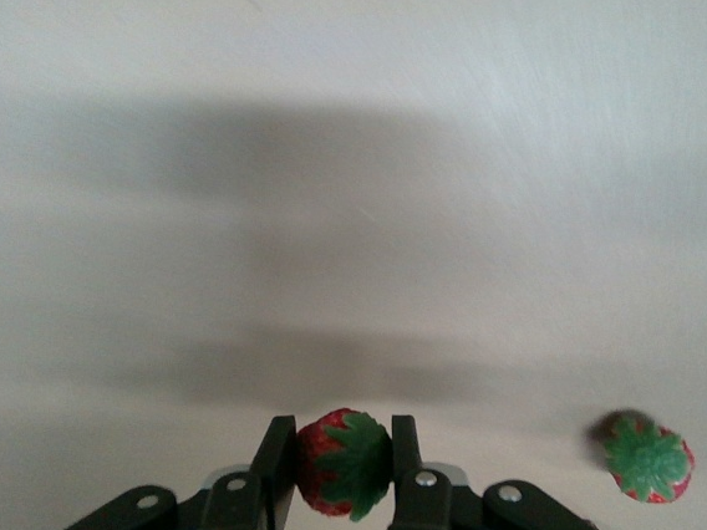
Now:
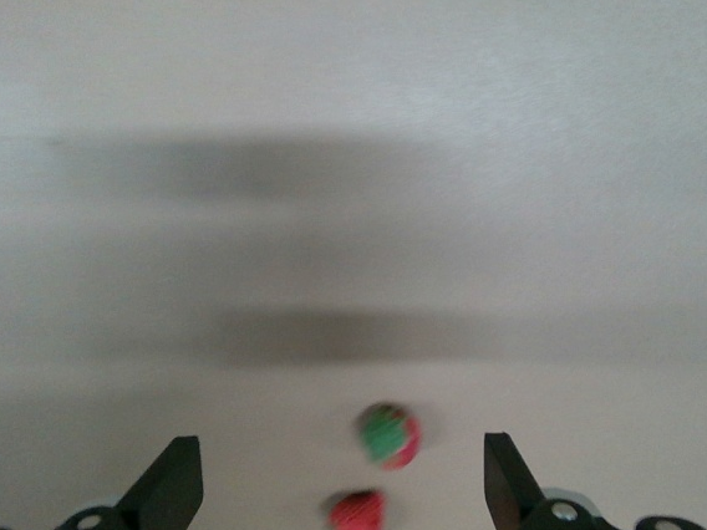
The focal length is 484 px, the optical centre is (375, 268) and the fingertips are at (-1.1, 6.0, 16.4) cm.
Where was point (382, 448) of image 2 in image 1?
[643, 478]
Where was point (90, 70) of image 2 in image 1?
out of view
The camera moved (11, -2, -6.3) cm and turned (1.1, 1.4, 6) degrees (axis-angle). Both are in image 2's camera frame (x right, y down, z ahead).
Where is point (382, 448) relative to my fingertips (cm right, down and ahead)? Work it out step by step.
Match in image 1: (643, 478)
Lens distortion: small
Corrected for the turn = (643, 478) rotated by (-1.1, -1.4, -6) degrees = (651, 458)
Shift in x = 651 − 382 = 269 px
Pixels from centre = 651 − 375 = 276 px
Depth = (focal length × move right − pixels from centre × move ahead) / shift = (484 × 11 − 276 × (-6.3)) / 269 = (5324 − (-1738.8)) / 269 = 7062.8 / 269 = 26.3 cm
Right of the camera = (x − centre x) × depth / focal length = (382 − 375) × 26.3 / 484 = 0.4 cm
Down from the camera = (y − centre y) × depth / focal length = (448 − 268) × 26.3 / 484 = 9.8 cm
Offset = (right, down, depth) − fingertips = (0.4, 9.8, 26.3) − (-1.1, 6.0, 16.4) = (1.5, 3.8, 9.9) cm
Is that point where the fingertips would close? no
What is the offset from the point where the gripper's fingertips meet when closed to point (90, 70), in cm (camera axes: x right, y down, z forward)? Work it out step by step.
Match in image 1: out of view, so can't triangulate
Depth ≈ 23.1 cm
Right of the camera ≈ -13.8 cm
Down from the camera ≈ -9.6 cm
Offset = (right, down, depth) − fingertips = (-13.8, -9.6, 23.1) − (-1.1, 6.0, 16.4) = (-12.7, -15.6, 6.7) cm
Is that point where the fingertips would close? no
